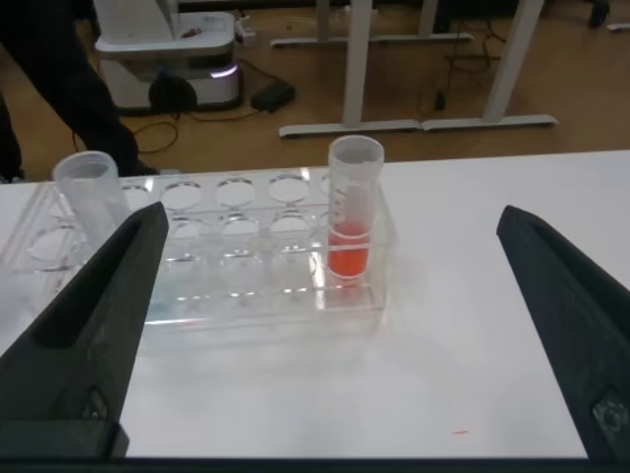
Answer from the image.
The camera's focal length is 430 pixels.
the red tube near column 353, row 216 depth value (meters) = 0.25
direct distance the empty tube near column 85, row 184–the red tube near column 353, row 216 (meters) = 0.15
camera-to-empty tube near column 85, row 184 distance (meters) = 0.21
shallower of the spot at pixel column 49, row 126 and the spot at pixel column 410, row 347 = spot at pixel column 410, row 347
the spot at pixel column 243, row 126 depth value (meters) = 1.79
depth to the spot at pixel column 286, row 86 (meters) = 1.94
